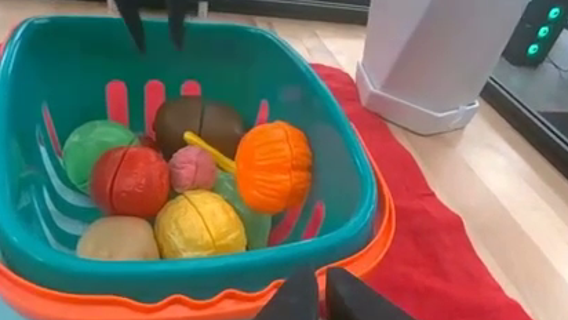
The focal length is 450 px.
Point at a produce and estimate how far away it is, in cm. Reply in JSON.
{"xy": [196, 167], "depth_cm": 26.3}
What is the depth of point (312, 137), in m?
0.258
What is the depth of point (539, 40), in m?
3.280
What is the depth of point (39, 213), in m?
0.222
